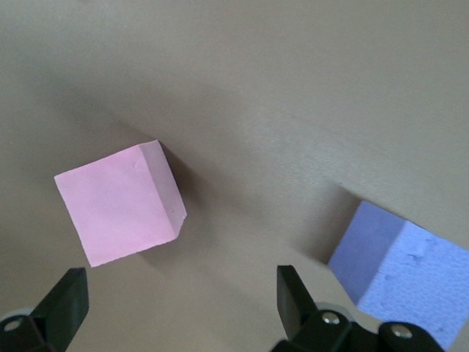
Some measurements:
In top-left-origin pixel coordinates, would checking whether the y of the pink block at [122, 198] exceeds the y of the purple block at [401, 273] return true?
no
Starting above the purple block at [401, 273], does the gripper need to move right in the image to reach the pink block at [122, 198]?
no
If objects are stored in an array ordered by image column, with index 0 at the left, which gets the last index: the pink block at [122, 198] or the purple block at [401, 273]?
the purple block
